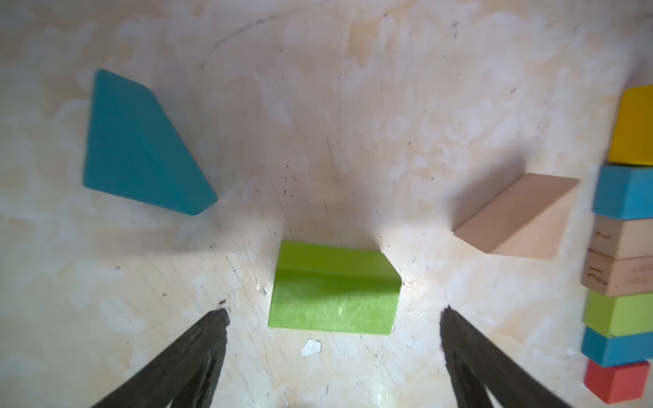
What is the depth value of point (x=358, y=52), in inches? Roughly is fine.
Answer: Point (x=358, y=52) sits about 5 inches away.
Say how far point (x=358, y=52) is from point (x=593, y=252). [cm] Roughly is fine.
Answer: About 20 centimeters, straight-line.
